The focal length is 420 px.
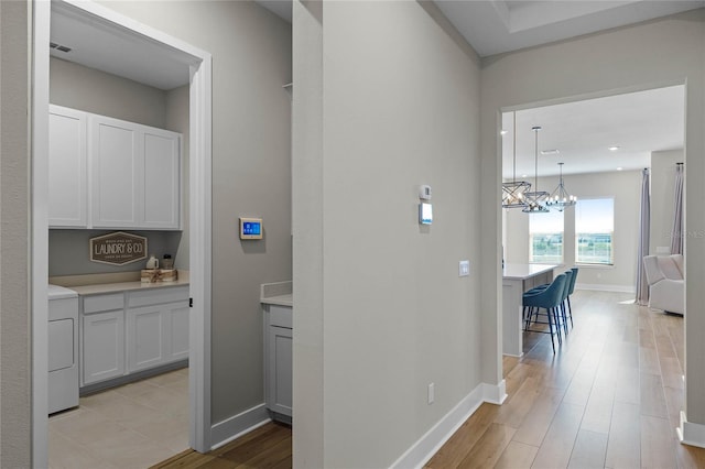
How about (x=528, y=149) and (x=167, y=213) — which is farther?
(x=528, y=149)

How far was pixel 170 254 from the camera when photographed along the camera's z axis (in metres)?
4.84

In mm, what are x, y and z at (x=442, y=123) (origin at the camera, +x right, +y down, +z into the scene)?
(590, -727, 2781)

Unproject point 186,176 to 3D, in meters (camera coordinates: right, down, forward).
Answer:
(-1.83, -0.64, 4.67)

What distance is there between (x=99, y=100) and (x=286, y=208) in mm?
2552

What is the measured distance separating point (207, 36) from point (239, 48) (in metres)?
0.26

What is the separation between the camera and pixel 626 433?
9.31 feet

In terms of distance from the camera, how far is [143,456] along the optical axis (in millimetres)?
2578

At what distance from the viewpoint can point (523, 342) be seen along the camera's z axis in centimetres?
536

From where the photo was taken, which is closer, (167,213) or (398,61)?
(398,61)

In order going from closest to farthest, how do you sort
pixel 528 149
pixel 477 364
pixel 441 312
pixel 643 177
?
pixel 441 312 < pixel 477 364 < pixel 528 149 < pixel 643 177

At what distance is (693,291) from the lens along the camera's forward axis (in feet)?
8.82

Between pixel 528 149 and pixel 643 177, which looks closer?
pixel 528 149

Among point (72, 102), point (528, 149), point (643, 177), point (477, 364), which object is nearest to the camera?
point (477, 364)

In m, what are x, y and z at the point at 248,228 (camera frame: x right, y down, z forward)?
(-0.71, -0.04, 2.88)

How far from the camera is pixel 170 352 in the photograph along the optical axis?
13.8 feet

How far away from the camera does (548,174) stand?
10.7 metres

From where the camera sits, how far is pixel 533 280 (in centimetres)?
602

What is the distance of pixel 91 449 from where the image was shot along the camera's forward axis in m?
2.68

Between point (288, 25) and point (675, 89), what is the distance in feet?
14.0

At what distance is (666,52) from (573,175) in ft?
28.7

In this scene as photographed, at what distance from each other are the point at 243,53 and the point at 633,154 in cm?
812

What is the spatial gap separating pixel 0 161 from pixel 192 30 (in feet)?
6.14
